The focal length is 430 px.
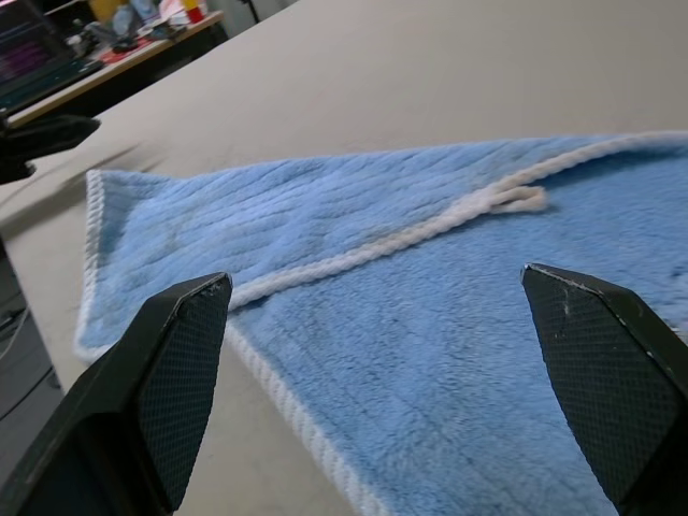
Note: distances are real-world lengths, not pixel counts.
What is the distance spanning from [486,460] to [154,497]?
0.092 m

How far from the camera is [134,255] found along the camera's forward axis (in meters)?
0.282

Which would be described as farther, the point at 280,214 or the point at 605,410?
the point at 280,214

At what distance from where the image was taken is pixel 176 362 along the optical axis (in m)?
0.069

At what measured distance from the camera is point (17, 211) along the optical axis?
0.442 meters

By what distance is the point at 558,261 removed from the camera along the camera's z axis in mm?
160

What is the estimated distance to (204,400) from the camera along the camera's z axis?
8.3 centimetres

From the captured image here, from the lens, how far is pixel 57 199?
1.412ft

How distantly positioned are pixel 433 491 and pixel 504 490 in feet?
0.062

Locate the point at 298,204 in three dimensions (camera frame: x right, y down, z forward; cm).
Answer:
(-2.3, -2.9, 25.3)

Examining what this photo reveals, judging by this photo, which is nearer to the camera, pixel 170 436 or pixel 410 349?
pixel 170 436

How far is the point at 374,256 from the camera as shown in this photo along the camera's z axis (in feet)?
0.640

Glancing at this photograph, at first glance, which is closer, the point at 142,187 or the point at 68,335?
the point at 68,335

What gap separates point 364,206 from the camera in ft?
0.750

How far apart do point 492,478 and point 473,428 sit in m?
0.015

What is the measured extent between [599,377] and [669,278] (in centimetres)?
9.7

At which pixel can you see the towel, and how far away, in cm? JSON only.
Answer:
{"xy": [430, 312], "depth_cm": 16.3}

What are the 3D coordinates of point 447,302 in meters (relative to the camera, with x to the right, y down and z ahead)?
(0.042, 0.019, 0.163)
